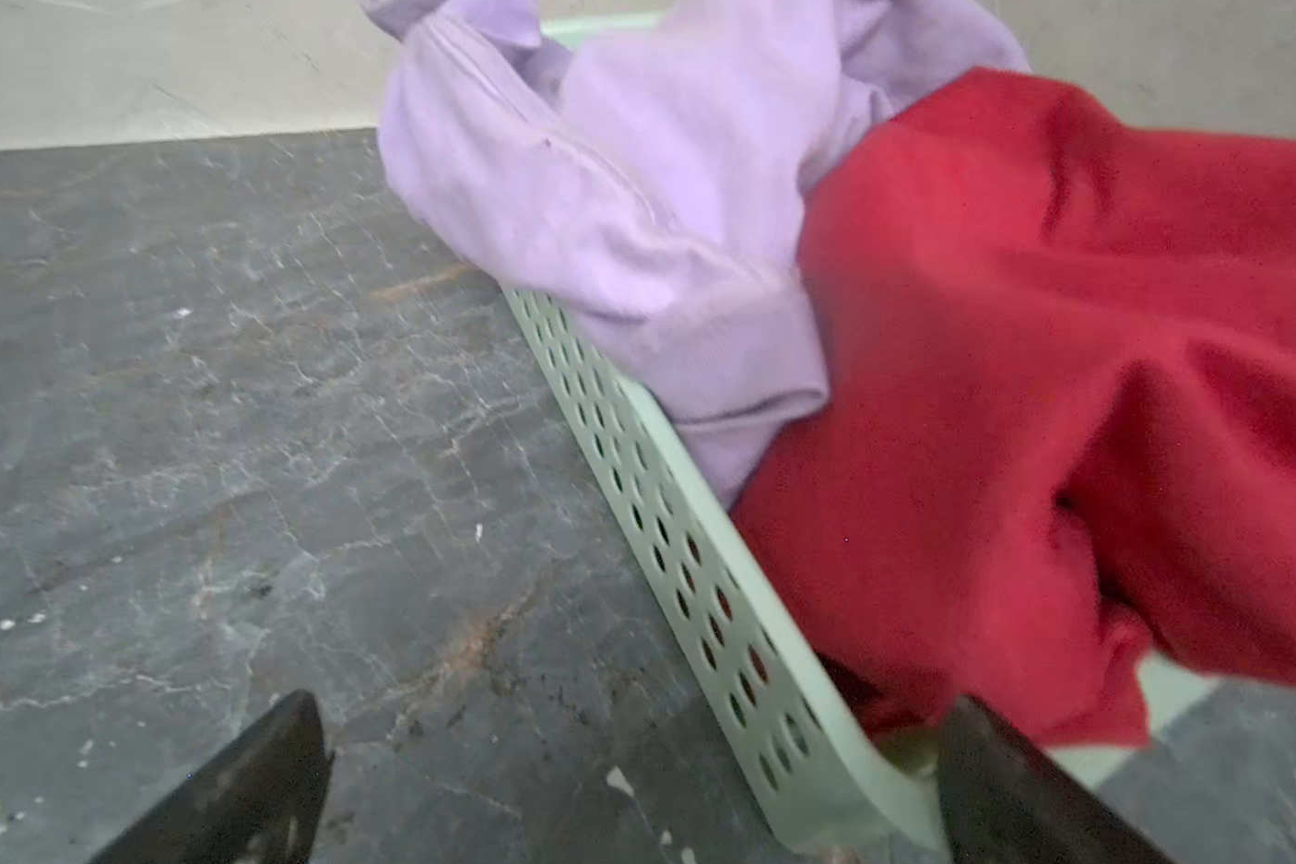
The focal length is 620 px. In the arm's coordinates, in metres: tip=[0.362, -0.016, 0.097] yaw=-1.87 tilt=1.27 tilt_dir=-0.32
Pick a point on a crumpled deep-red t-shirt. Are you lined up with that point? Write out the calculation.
Crumpled deep-red t-shirt: pixel (1130, 386)
Where the gripper would land if lowered vertically: (602, 856)
Offset right in the picture ≈ 0.062 m
Offset up in the picture ≈ 0.023 m
Picture right, in the arm's axes = (cos(yaw), sin(yaw)) = (cos(-1.87), sin(-1.87)) = (-0.295, -0.956)
Picture up, in the arm's axes = (-sin(yaw), cos(yaw)) = (0.956, -0.295)
Move = offset right × picture right + offset up × picture up = 0.062 × (-0.295, -0.956) + 0.023 × (0.956, -0.295) = (0.004, -0.066) m
Target = tip + move = (0.362, -0.016) + (0.004, -0.066) = (0.366, -0.082) m
Distance to move = √(0.004² + (-0.066)²) = 0.066 m
Lined up (within 0.02 m)? 0.066 ≥ 0.02, so no
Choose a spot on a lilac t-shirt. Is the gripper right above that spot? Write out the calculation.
Lilac t-shirt: pixel (651, 177)
Where the gripper would land if lowered vertically: (602, 856)
Offset right in the picture ≈ 0.003 m
Offset up in the picture ≈ 0.108 m
Picture right, in the arm's axes = (cos(yaw), sin(yaw)) = (cos(-1.87), sin(-1.87)) = (-0.295, -0.956)
Picture up, in the arm's axes = (-sin(yaw), cos(yaw)) = (0.956, -0.295)
Move = offset right × picture right + offset up × picture up = 0.003 × (-0.295, -0.956) + 0.108 × (0.956, -0.295) = (0.102, -0.035) m
Target = tip + move = (0.362, -0.016) + (0.102, -0.035) = (0.464, -0.051) m
Distance to move = √(0.102² + (-0.035)²) = 0.108 m
Lined up (within 0.02 m)? 0.108 ≥ 0.02, so no
